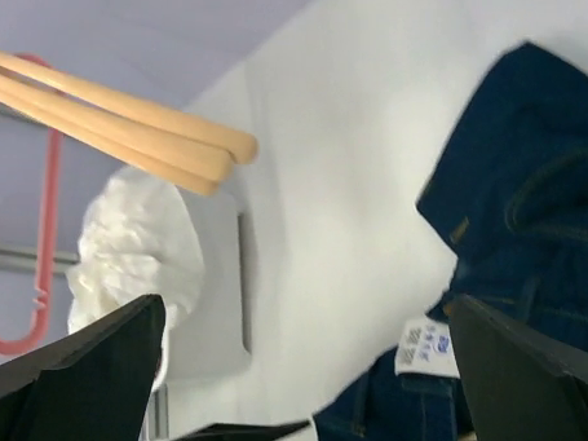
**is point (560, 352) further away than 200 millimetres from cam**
no

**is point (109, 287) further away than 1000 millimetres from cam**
no

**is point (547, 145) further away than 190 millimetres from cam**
yes

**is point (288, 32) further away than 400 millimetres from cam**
yes

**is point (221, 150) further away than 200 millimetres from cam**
yes

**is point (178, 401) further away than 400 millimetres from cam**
yes

